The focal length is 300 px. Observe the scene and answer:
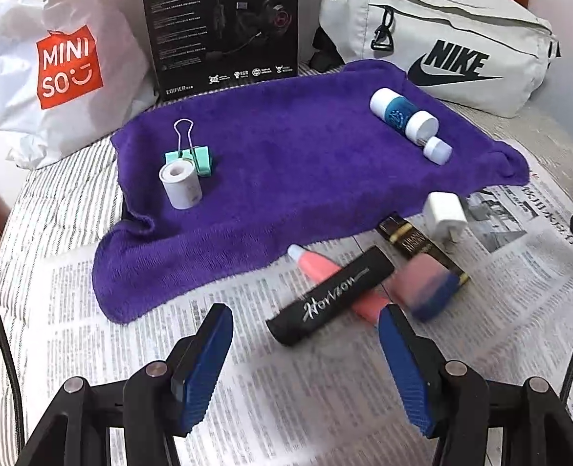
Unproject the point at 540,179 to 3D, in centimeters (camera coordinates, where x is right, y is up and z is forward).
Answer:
(29.0, 6.2, 24.9)

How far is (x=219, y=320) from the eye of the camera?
0.341 ft

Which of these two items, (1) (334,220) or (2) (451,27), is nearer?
(1) (334,220)

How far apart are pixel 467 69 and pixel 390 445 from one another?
0.434 meters

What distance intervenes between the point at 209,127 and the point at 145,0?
0.207 metres

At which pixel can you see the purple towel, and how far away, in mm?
[291, 157], 272 mm

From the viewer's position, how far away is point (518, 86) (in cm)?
30.7

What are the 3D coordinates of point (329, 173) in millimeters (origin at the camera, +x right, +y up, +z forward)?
(37, 52, 255)

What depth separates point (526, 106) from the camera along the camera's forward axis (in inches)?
15.79

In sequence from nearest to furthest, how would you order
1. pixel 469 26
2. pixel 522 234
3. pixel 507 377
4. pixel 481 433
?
pixel 481 433
pixel 507 377
pixel 522 234
pixel 469 26

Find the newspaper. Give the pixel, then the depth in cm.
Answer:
[311, 431], 12.9 cm

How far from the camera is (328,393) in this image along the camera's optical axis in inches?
5.67

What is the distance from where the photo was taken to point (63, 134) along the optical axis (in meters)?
0.290

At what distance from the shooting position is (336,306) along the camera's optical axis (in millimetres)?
163

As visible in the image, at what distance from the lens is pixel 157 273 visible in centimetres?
17.4

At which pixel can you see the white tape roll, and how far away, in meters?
[181,185], 0.218 meters

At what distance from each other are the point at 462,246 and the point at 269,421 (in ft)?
0.603

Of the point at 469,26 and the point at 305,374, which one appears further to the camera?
the point at 469,26

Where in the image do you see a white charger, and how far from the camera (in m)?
(446, 213), 0.192 m

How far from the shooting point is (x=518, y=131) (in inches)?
12.88

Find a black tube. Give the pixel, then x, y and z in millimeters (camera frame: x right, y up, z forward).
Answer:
(333, 297), at (26, -36, 164)

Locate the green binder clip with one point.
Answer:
(193, 157)

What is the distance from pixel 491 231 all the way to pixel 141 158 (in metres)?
0.318
